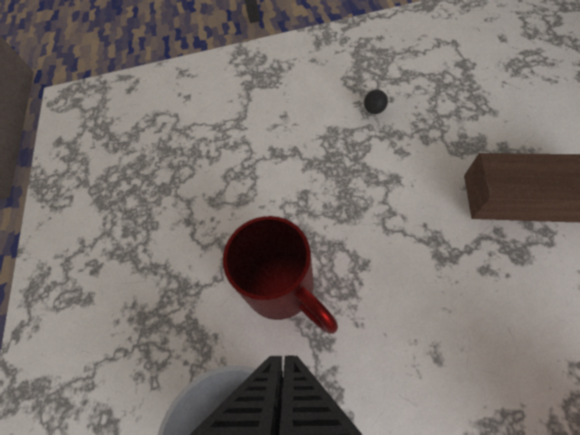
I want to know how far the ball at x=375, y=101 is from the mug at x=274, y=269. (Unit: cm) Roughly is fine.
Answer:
22 cm
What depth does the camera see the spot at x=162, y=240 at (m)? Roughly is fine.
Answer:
0.35 m
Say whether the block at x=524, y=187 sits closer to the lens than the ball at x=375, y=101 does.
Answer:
yes
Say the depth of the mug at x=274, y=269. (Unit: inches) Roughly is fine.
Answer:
12 in
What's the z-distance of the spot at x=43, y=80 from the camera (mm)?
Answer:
1800 mm
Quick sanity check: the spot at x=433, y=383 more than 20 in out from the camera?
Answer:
no
